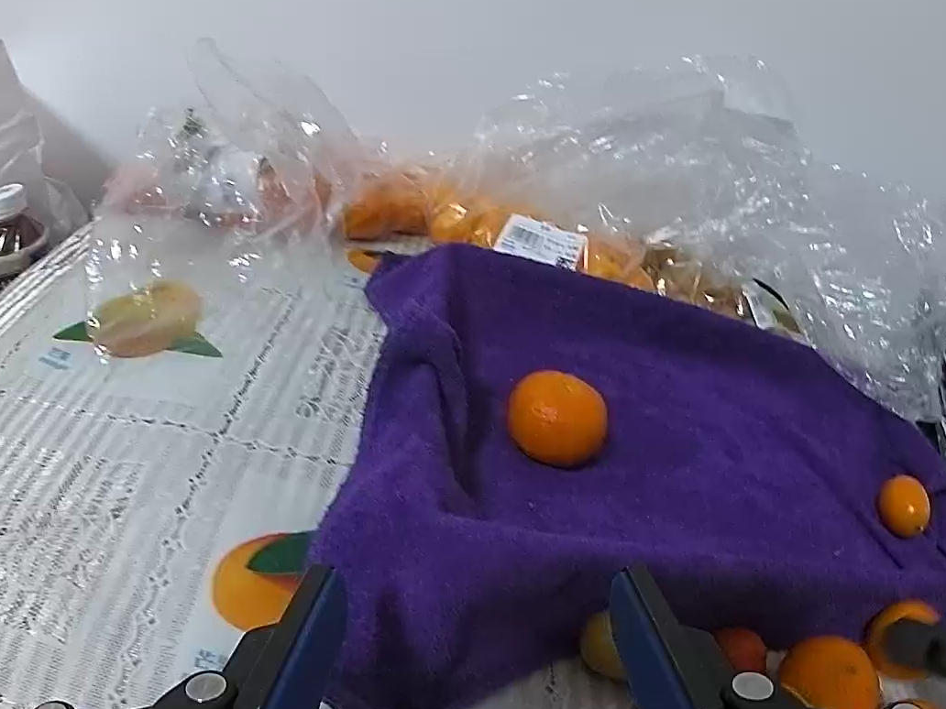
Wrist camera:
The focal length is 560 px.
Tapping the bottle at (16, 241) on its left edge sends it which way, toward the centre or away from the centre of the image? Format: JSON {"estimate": "toward the centre"}
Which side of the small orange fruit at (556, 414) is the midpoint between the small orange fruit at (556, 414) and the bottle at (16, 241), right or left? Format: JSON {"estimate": "left"}
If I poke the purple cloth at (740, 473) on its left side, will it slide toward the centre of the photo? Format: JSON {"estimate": "no"}
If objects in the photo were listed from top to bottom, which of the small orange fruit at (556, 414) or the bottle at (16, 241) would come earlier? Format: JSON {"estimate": "the bottle"}
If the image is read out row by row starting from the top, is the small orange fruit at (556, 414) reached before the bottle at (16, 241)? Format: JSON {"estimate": "no"}
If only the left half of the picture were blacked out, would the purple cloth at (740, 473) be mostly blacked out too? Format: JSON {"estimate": "no"}
